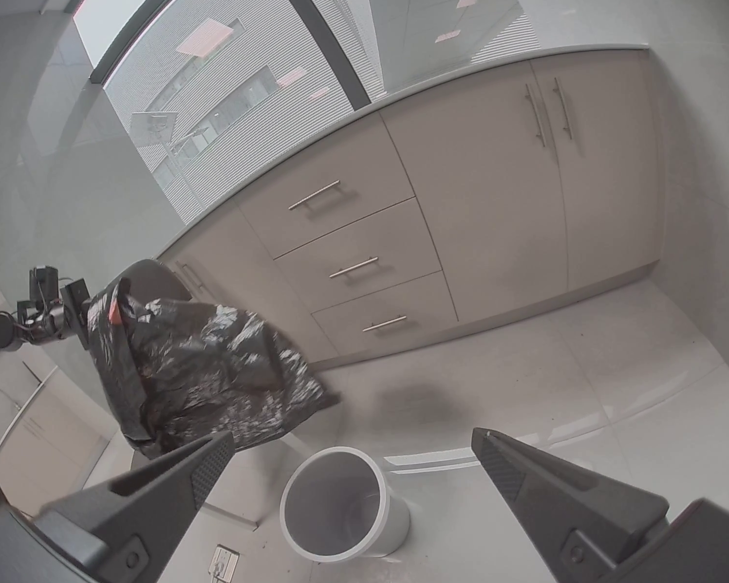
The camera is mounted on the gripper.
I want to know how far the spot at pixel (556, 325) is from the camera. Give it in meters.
0.748m

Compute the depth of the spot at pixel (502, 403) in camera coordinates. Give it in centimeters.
63.8cm

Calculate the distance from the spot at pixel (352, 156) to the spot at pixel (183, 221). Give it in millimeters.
1293mm

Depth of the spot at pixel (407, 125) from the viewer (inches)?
20.2in

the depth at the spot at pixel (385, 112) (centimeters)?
50.1cm

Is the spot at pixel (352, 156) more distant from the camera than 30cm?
Yep

